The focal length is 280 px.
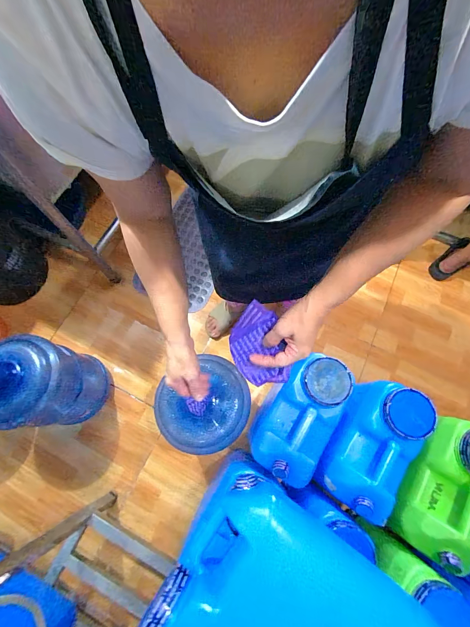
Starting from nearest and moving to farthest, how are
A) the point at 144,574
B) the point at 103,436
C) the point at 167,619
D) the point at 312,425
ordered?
1. the point at 167,619
2. the point at 312,425
3. the point at 144,574
4. the point at 103,436

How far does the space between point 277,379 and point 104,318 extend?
99.9 cm

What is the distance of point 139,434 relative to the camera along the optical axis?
103.2 centimetres

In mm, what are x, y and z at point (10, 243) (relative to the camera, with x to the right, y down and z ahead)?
(-836, -262, 1049)

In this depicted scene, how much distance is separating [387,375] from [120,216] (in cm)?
108.6

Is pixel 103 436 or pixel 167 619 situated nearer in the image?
pixel 167 619

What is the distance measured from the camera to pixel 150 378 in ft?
3.677

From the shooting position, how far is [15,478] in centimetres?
105.1

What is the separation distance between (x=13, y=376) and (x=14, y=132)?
60.4 cm

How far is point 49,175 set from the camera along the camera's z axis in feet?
2.562

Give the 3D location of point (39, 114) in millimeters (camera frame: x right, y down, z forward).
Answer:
(-159, -162, 230)

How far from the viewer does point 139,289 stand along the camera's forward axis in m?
1.236

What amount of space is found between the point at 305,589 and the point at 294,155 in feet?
2.053

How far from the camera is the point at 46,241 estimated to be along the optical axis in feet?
3.855

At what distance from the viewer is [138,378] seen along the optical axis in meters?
1.114

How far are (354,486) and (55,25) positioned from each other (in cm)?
83.3

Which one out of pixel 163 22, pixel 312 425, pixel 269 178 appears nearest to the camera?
pixel 163 22

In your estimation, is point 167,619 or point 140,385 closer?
point 167,619

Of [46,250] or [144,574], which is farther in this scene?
[46,250]

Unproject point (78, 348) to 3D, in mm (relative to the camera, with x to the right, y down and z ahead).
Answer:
(-636, 141, 1145)

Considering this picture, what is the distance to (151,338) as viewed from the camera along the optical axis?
3.935 feet

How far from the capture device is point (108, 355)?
3.769 ft

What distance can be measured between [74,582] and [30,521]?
264mm
